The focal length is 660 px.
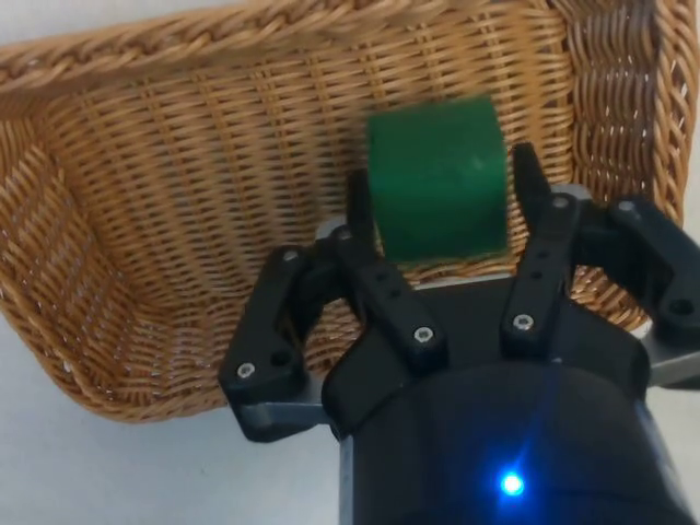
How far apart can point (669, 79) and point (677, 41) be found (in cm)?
1.4

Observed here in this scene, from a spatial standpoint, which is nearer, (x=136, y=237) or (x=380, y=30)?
(x=380, y=30)

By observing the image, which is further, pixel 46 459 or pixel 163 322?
pixel 46 459

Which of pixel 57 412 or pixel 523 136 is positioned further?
pixel 57 412

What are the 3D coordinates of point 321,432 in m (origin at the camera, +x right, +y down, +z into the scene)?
(-0.022, 0.109, 0.460)

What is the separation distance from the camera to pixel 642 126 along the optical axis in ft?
0.890

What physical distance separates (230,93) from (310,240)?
3.35 inches

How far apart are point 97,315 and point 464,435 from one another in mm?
269

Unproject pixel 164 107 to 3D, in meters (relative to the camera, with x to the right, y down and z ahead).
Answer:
(-0.083, -0.073, 0.294)

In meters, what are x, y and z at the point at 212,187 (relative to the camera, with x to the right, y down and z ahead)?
(-0.067, -0.042, 0.320)

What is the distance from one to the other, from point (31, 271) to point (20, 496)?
0.266 metres

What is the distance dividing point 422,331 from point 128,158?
0.218 meters

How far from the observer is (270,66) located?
0.287m

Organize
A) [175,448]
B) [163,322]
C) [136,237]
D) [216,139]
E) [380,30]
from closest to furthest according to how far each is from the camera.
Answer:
[380,30] < [216,139] < [136,237] < [163,322] < [175,448]

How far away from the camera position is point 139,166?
1.018ft

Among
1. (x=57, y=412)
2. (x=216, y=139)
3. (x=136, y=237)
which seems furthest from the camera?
(x=57, y=412)

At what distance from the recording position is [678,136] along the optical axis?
264mm

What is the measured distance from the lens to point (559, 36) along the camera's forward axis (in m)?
0.285

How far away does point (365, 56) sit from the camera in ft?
0.942

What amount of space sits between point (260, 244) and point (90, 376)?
0.345 ft

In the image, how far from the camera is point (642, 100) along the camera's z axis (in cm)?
26.6

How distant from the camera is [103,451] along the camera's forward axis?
1.505ft

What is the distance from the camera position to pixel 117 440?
45.2 cm
